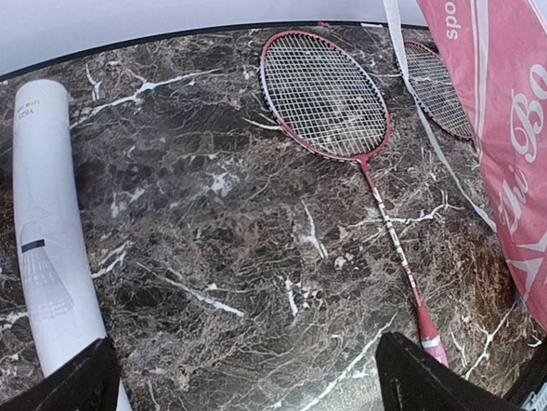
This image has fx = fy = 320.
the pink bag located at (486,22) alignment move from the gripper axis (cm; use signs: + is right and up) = [22.7, 14.5]
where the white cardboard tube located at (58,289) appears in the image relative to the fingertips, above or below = above
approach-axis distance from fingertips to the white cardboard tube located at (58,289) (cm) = 10.3
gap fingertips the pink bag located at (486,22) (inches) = 13.1
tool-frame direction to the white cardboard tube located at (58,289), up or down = down
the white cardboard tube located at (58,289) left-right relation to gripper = left
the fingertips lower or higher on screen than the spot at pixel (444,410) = higher
